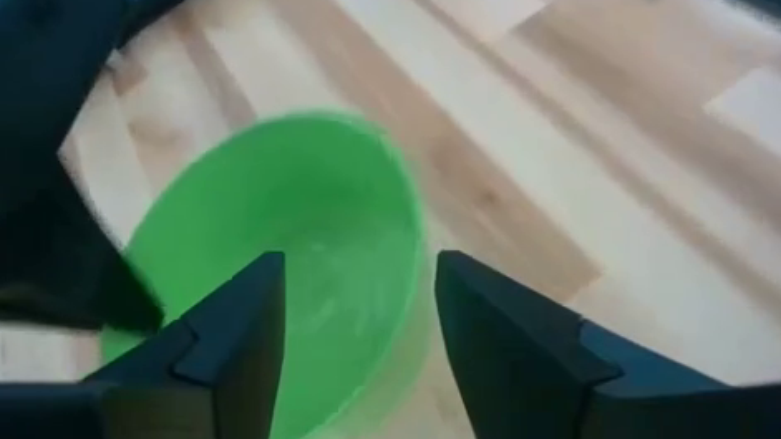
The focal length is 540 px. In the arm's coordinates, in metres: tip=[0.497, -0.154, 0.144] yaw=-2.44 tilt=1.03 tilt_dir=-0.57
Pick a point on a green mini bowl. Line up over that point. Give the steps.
Green mini bowl: at (251, 191)
Where the gripper would land: (500, 417)
Error right in the picture ≈ -0.060 m
Error up in the picture ≈ 0.067 m
Picture right, in the arm's axes = (cos(yaw), sin(yaw)) = (cos(-2.44), sin(-2.44)) = (-0.764, -0.645)
Picture up, in the arm's axes = (-sin(yaw), cos(yaw)) = (0.645, -0.764)
Move = error right × picture right + error up × picture up = -0.060 × (-0.764, -0.645) + 0.067 × (0.645, -0.764) = (0.089, -0.012) m
Goal = tip + move = (0.497, -0.154) + (0.089, -0.012) = (0.586, -0.166) m
Length of the move = √(0.089² + (-0.012)²) = 0.090 m
Lined up before the move (within 0.02 m)? 0.090 ≥ 0.02, so no
